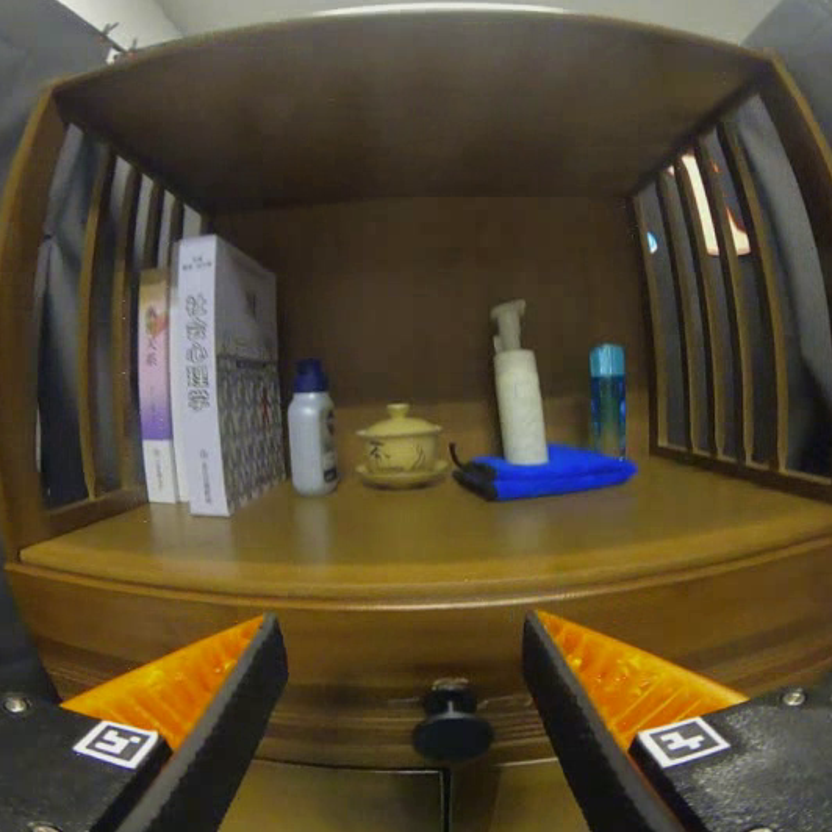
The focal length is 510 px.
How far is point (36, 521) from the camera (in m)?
0.269
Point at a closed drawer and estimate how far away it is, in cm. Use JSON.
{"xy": [357, 676], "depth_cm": 22.2}
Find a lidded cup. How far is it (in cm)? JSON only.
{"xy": [401, 443], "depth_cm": 45.0}
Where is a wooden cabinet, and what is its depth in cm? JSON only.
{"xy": [419, 635], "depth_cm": 22.2}
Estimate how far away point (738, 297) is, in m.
0.351
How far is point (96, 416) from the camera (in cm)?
35.7
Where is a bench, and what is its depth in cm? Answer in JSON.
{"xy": [435, 532], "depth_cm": 32.1}
